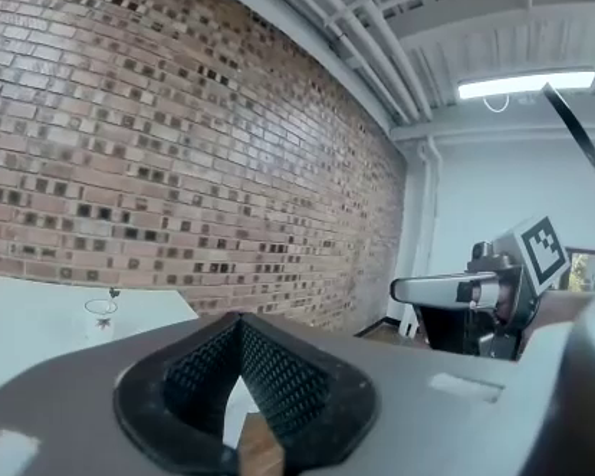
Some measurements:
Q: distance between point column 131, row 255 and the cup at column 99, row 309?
0.367 meters
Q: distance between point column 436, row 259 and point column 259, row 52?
2.939 meters
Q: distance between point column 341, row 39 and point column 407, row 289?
1.801 meters
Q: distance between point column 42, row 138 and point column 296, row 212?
1.302 meters
